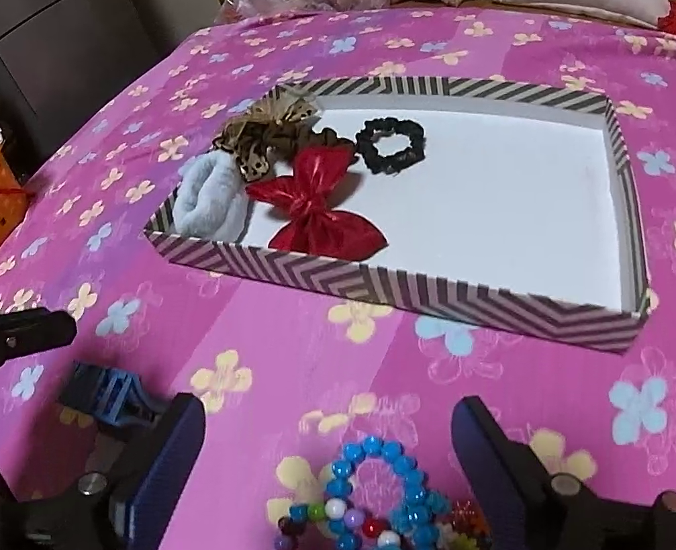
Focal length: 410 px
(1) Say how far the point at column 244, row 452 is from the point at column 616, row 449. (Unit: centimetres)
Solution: 18.8cm
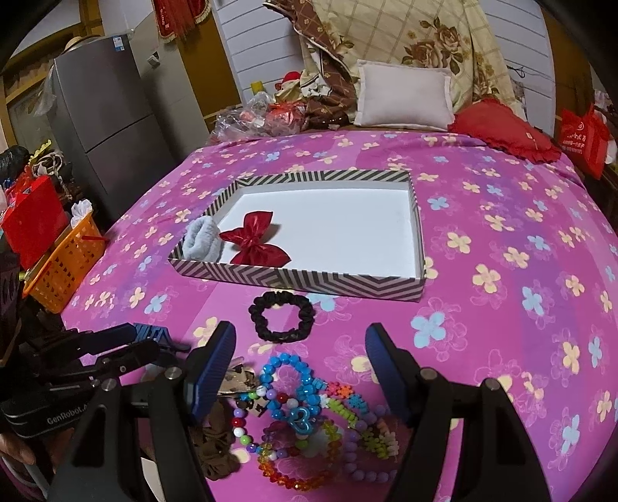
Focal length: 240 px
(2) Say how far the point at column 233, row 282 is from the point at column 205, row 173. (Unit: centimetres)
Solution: 51.7cm
